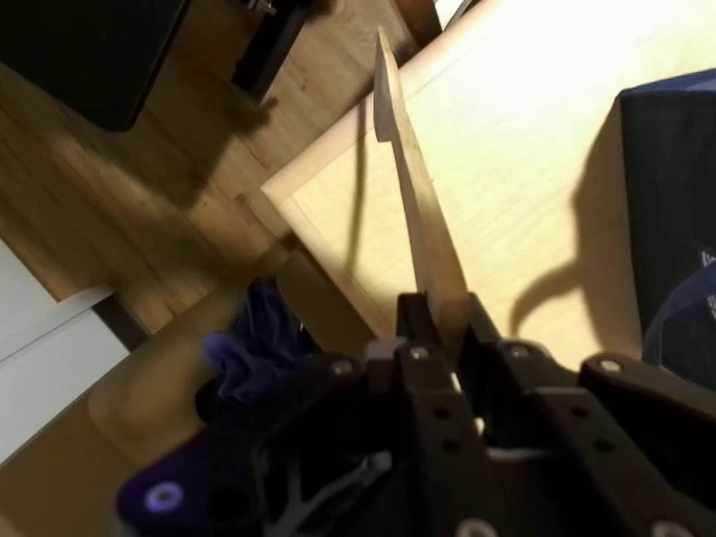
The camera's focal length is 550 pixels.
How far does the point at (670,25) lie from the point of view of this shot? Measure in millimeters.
454 millimeters
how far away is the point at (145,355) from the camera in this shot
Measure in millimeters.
1006 millimeters
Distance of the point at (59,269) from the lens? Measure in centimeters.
144.6 centimeters
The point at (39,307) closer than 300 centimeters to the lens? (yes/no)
Yes
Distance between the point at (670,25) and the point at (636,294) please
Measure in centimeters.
22.7 centimeters
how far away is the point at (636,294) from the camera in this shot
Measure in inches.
20.0 inches
